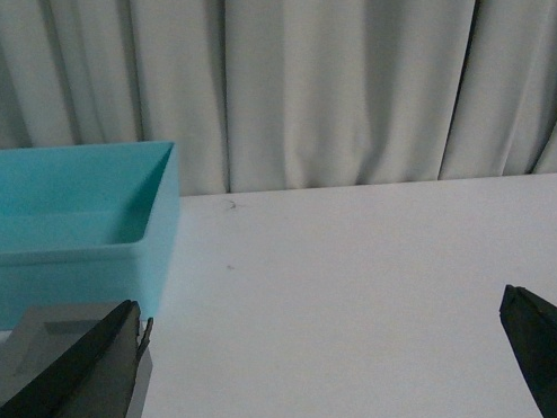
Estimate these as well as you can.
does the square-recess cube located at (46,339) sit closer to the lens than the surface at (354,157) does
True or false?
true

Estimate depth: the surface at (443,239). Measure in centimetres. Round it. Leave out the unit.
56

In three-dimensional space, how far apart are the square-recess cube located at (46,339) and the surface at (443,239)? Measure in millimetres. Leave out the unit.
448

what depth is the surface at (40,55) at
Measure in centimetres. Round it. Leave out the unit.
54

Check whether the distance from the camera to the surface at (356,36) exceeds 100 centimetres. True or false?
false

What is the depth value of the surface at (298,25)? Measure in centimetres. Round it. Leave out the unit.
54

